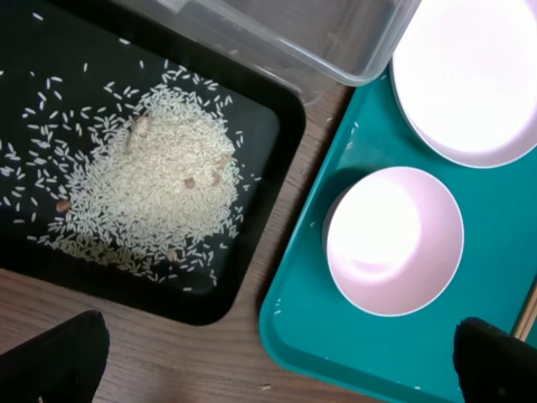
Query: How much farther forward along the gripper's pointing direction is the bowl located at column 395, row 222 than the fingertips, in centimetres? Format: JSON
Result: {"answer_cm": 21.4}
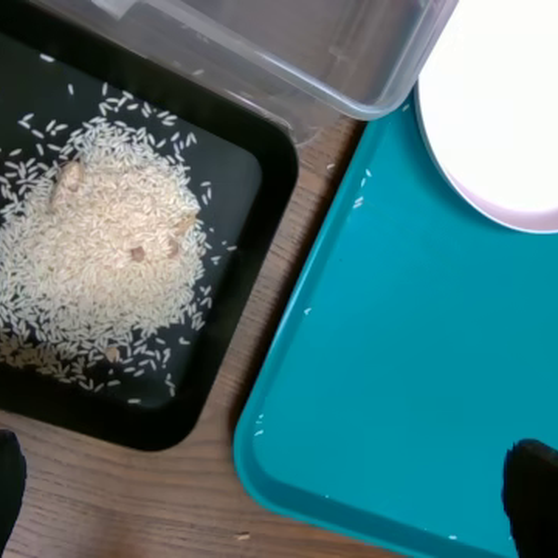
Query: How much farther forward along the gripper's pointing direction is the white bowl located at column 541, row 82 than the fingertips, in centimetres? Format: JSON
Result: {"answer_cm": 29.8}
